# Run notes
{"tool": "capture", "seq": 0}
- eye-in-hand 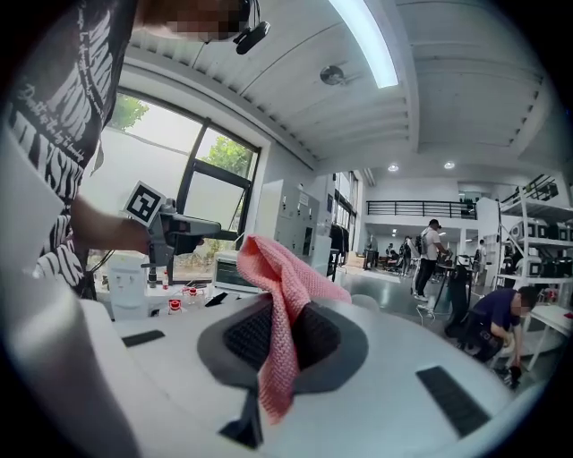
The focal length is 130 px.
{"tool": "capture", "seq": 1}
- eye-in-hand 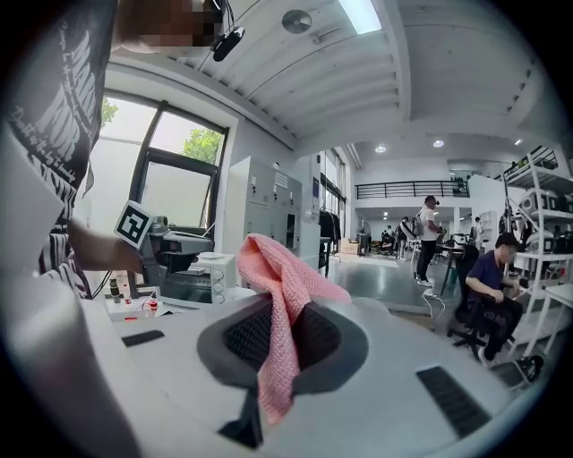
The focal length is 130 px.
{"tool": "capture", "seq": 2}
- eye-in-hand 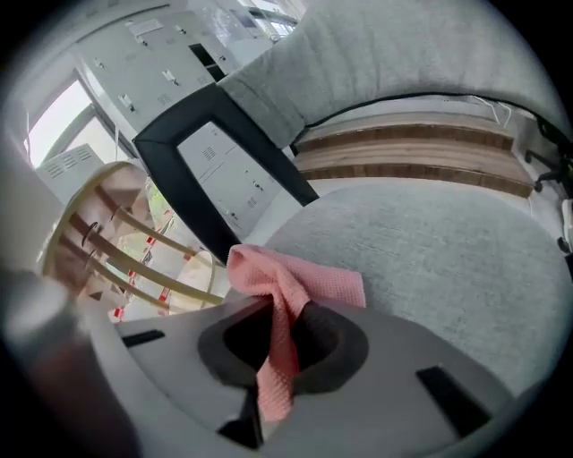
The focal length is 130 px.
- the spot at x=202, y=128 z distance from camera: 65 cm.
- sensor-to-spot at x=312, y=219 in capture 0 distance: 196 cm.
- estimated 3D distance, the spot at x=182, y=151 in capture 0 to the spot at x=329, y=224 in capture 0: 326 cm.
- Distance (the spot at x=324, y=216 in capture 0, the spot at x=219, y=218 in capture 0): 227 cm.
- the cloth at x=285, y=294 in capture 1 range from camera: 10 cm.
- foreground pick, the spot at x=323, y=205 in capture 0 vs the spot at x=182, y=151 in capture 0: The spot at x=182, y=151 in capture 0.
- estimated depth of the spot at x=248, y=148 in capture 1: 157 cm.
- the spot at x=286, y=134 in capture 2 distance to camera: 16 cm.
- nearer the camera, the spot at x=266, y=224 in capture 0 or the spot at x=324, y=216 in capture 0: The spot at x=266, y=224 in capture 0.
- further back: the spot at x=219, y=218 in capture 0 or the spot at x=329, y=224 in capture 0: The spot at x=329, y=224 in capture 0.
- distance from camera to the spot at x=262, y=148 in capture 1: 175 cm.
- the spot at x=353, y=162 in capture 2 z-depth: 73 cm.
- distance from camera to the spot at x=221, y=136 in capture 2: 74 cm.
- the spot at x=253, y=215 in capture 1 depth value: 118 cm.
